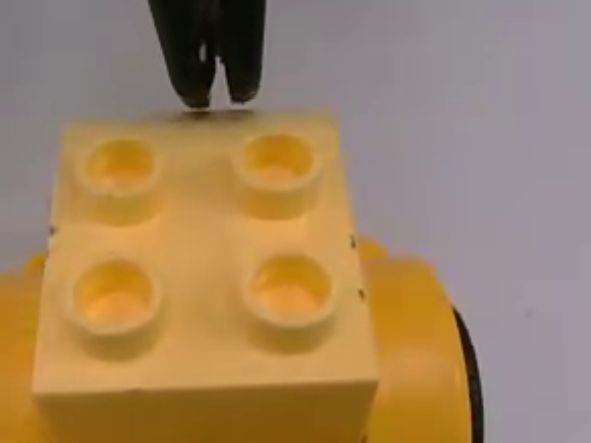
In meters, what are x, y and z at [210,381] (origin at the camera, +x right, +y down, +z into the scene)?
(-0.008, 0.015, 0.074)

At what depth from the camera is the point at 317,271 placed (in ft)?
0.261

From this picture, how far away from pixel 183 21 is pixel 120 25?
84 mm

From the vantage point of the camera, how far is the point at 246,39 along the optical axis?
0.090m

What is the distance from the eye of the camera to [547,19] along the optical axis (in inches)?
6.89

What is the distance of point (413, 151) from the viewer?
0.149 m

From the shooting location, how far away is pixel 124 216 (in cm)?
8.3

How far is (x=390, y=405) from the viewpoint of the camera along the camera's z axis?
84 mm

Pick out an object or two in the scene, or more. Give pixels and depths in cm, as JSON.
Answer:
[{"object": "pale yellow block", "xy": [206, 271], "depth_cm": 8.1}]

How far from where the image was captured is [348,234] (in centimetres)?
8.5

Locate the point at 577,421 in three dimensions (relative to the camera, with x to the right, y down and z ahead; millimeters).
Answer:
(41, 30, 118)

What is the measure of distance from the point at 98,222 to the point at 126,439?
2.3 centimetres

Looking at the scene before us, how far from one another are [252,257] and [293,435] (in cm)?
1.9

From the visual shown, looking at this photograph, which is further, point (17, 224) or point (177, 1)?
point (17, 224)

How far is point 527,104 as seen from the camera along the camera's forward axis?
159 millimetres

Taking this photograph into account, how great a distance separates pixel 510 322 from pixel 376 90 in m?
0.054

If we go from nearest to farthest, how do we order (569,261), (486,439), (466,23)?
1. (486,439)
2. (569,261)
3. (466,23)

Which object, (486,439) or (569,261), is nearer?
(486,439)
